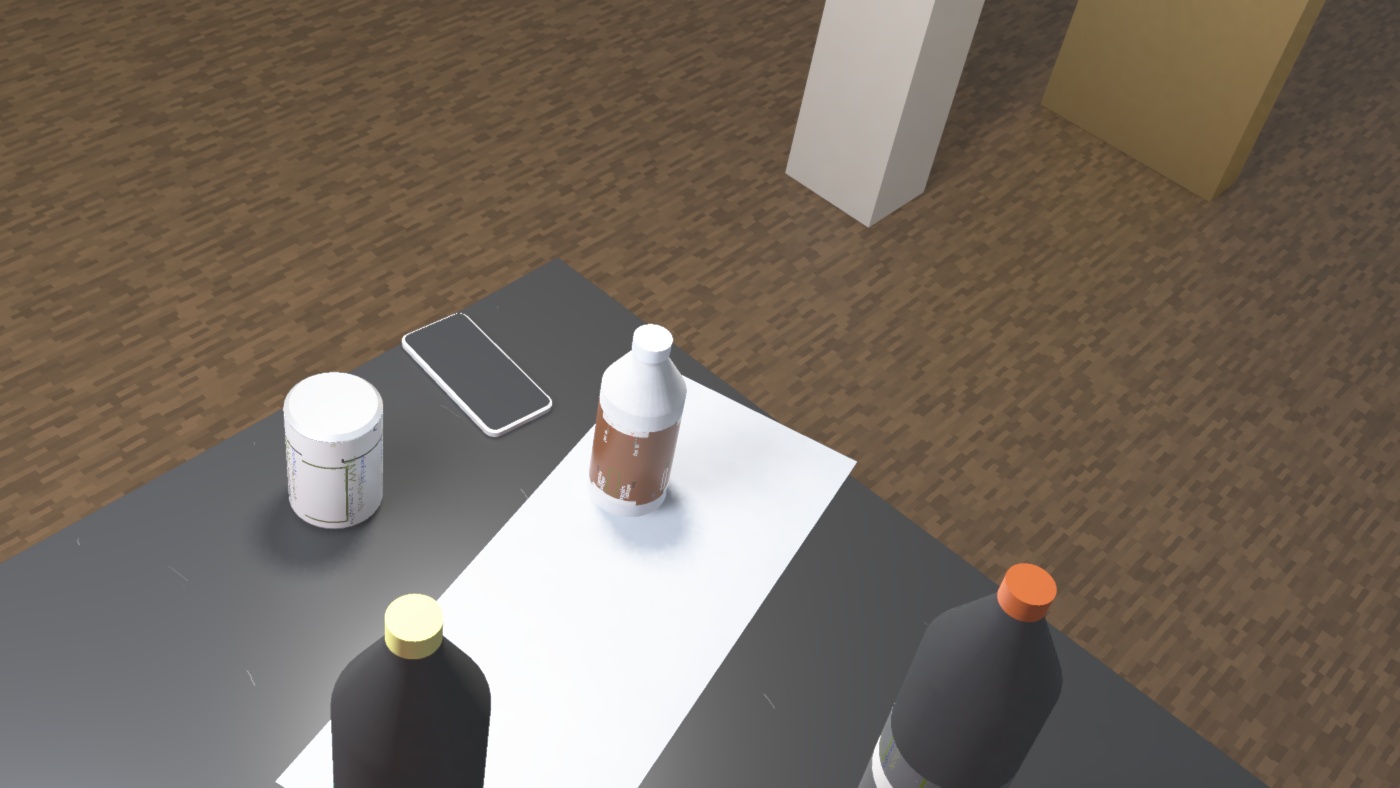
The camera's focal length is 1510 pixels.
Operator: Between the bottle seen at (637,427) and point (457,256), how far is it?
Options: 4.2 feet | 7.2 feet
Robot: 4.2 feet
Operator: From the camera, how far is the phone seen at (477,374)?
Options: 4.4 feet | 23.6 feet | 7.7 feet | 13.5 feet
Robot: 4.4 feet
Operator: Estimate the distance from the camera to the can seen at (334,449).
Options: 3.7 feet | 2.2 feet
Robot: 3.7 feet
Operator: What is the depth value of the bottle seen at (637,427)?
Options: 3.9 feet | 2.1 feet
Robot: 3.9 feet
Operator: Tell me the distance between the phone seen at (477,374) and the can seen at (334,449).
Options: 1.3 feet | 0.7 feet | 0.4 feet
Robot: 0.7 feet
